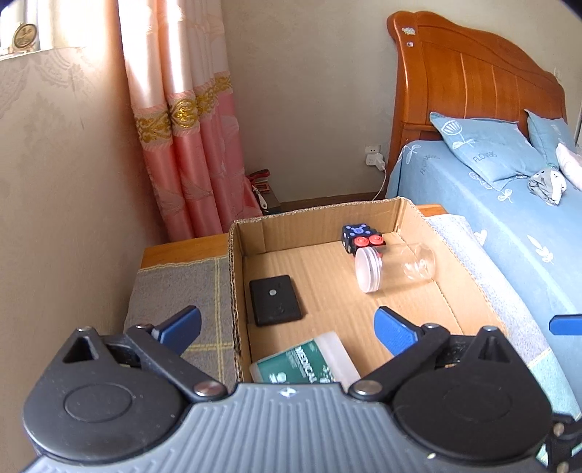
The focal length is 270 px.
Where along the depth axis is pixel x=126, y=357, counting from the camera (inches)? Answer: Around 3.1in.
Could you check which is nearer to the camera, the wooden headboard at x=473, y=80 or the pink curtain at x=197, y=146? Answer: The pink curtain.
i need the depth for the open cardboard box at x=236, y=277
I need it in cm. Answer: 29.1cm.
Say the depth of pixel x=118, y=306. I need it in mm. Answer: Roughly 339mm.
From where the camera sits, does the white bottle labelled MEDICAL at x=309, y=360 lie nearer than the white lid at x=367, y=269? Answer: Yes
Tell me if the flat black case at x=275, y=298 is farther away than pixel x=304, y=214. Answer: No
